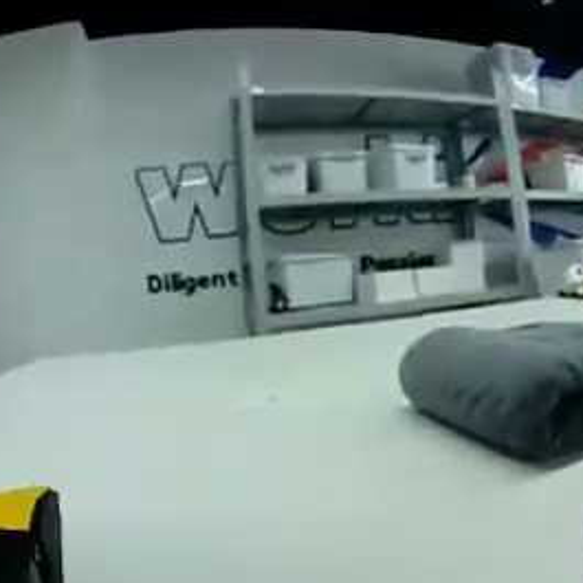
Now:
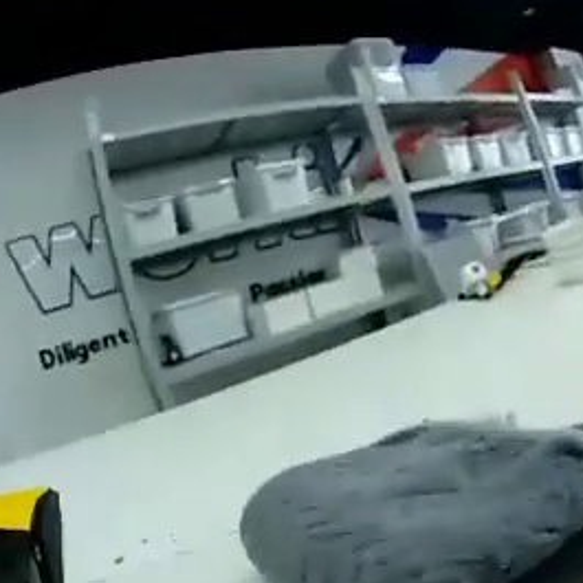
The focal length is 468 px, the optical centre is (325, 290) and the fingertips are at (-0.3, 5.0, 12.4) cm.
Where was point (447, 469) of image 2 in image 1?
[554, 335]
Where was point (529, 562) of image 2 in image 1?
out of view
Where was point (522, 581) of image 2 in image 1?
out of view
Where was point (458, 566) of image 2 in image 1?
[560, 367]
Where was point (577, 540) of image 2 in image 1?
out of view
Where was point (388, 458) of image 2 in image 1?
[512, 332]
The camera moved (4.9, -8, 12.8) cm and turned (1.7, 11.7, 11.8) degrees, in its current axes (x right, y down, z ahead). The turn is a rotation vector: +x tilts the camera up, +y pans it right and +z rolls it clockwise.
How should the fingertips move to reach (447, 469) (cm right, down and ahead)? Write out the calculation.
In image 1: (554, 335)
Lens distortion: too large to triangulate
Estimated depth ≈ 23.1 cm
Right of the camera ≈ 6.5 cm
Down from the camera ≈ 9.6 cm
Offset = (right, down, depth) - fingertips = (6.5, 9.6, 23.1) - (-0.3, 5.0, 12.4) = (6.8, 4.6, 10.7) cm
Between the fingers? no
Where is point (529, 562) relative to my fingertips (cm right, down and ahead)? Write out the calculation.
In image 1: out of view, so can't triangulate
Estimated depth ≈ 15.1 cm
Right of the camera ≈ 8.1 cm
Down from the camera ≈ 10.9 cm
Offset = (right, down, depth) - fingertips = (8.1, 10.9, 15.1) - (-0.3, 5.0, 12.4) = (8.4, 5.9, 2.7) cm
Between the fingers? no
